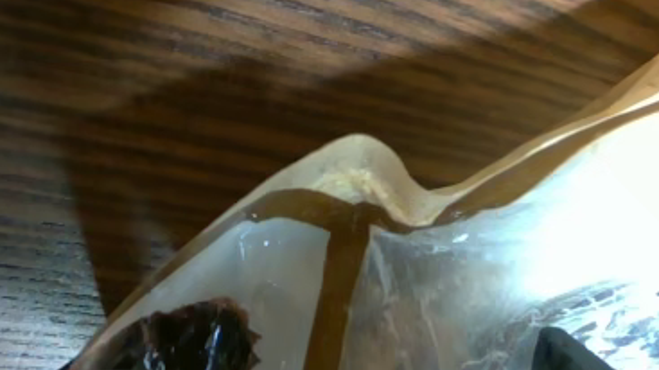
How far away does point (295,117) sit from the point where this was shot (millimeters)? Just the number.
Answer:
76
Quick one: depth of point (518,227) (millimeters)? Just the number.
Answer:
86
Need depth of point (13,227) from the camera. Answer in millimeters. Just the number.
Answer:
77
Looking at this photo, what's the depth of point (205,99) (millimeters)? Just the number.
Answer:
71
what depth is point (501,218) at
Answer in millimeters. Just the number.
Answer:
85
